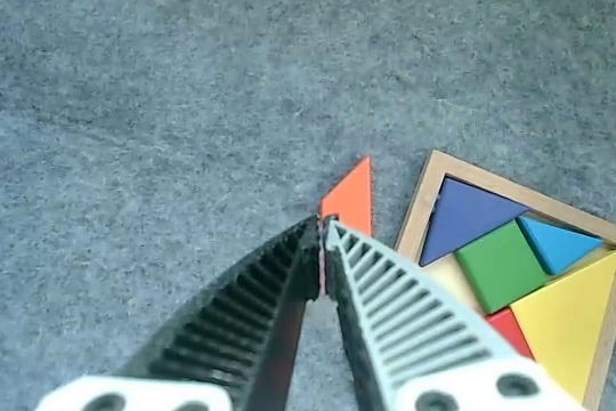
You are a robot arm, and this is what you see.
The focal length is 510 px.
Cutting a strip off one side of this photo to lose the red triangle at [348, 201] but keep the green square, which side should I cut, right or left? -> left
Once the picture is rotated 180 degrees, which would have the larger top-origin y pixel value, the red triangle at [348, 201] or the green square? -> the red triangle
Where would you grab the light blue triangle at [558, 247], its right or left side, to pull it in toward the middle of the image? -> left
If I poke the green square on its left side, will it slide toward the centre of the photo? -> no
With y measured upward from the image's bottom edge, is the y of the red triangle at [348, 201] greater than the y of the green square? -> yes
If the photo were cut along a vertical line running between the red triangle at [348, 201] and the yellow triangle at [560, 316], which piece would hold the red triangle at [348, 201], the left or right one? -> left
